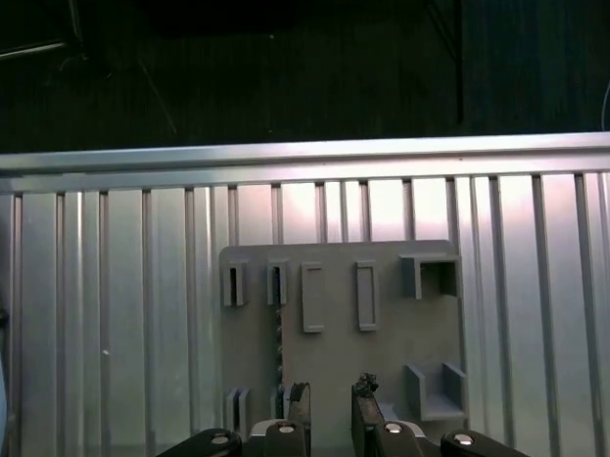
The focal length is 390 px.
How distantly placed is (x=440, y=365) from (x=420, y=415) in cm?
5.4

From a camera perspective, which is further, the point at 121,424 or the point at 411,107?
the point at 411,107

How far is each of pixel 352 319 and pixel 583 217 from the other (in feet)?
0.760

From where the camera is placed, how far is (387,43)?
121.2 centimetres

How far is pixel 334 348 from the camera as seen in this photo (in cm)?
33.5

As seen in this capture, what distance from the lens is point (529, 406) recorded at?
13.32 inches

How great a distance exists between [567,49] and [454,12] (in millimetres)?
463

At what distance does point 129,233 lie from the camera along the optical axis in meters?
0.350

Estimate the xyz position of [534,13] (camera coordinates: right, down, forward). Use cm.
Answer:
(73.1, -68.8, 123.6)

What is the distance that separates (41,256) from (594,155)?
51.5 cm

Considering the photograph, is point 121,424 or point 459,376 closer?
point 459,376

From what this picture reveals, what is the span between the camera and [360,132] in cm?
118.2

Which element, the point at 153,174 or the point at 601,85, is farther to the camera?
the point at 601,85

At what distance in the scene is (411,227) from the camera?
0.353 meters

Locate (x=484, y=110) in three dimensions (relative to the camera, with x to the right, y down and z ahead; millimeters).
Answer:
(552, -365, 1193)

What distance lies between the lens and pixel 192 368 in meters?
0.341

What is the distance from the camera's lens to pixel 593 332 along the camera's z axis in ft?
1.128

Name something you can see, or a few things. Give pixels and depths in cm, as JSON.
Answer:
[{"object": "grey fixture block", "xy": [384, 318], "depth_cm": 33.8}]
